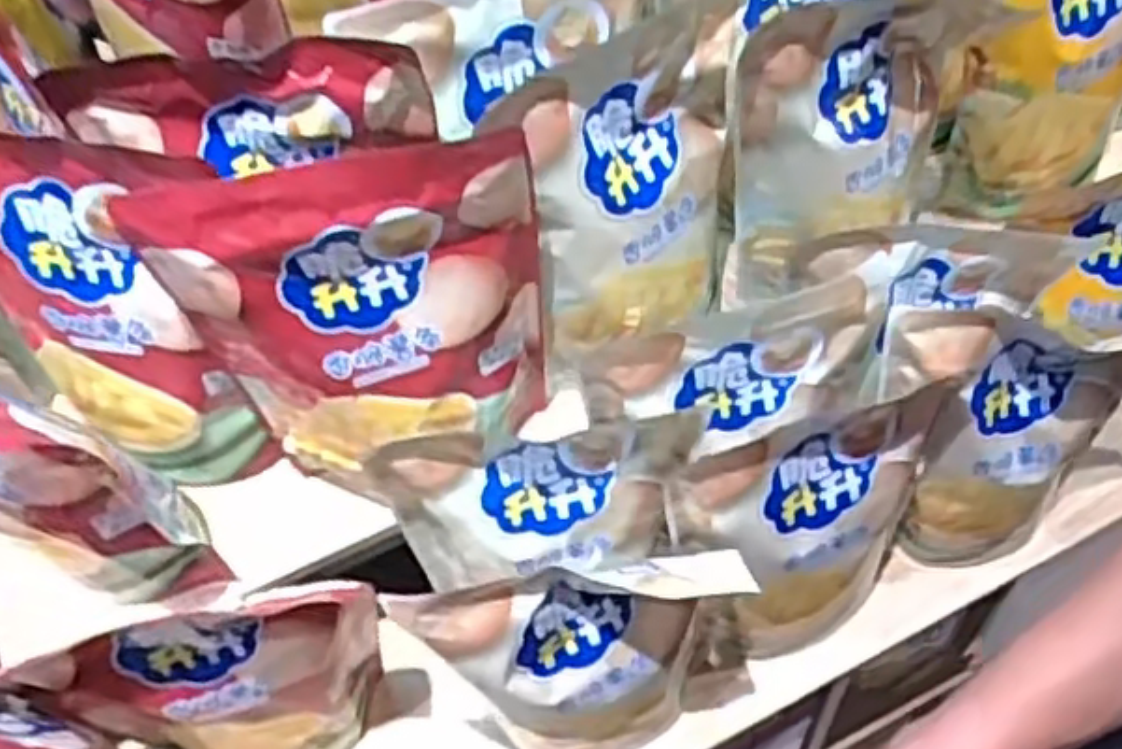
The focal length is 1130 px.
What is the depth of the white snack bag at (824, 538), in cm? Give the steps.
Endpoints: (671, 488), (942, 403)
Physical span: about 18.5 cm
Apparent span = sqrt((942 - 671)^2 + (488 - 403)^2) = 284 px
Depth = focal length * physical span / apparent span = 1130 * 18.5 / 284 = 73.6 cm
